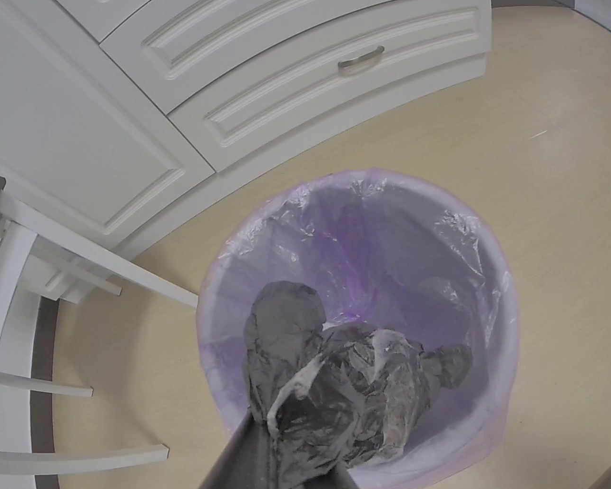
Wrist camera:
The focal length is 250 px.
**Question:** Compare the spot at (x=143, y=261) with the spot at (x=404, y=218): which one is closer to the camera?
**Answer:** The spot at (x=404, y=218).

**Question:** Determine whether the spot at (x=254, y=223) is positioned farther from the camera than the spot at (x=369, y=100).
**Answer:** No.

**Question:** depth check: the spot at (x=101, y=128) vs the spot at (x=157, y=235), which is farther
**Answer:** The spot at (x=157, y=235).

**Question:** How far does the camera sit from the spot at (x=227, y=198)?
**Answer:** Around 63.5 centimeters.

